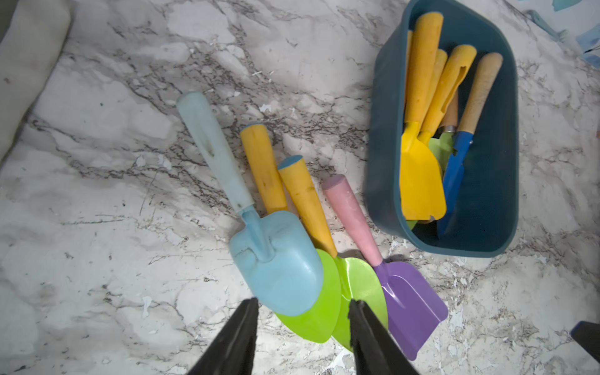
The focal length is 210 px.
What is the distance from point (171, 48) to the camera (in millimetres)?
195

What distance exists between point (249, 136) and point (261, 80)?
2.74 inches

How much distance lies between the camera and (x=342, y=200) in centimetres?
20.2

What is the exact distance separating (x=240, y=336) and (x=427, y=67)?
267 mm

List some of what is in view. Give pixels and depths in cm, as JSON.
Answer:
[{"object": "dark teal storage box", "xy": [383, 169], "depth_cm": 20.3}, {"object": "light blue shovel", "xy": [278, 270], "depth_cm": 17.8}]

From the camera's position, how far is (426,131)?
0.250 meters

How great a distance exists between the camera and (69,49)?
17.3 cm

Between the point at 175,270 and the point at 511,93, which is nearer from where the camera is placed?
the point at 175,270

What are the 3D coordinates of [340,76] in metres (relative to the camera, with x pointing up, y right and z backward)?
(0.126, 0.044, -0.246)

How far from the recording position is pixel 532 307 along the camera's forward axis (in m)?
0.316

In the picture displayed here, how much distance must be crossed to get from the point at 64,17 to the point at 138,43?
2.06 inches

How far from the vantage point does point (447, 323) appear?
26.5 centimetres

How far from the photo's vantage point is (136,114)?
18.3 cm

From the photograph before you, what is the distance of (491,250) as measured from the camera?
0.688 ft

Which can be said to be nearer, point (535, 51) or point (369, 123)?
point (369, 123)

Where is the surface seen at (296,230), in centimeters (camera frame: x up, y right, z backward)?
(-3.2, -0.5, -17.9)

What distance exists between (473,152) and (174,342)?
1.256 ft
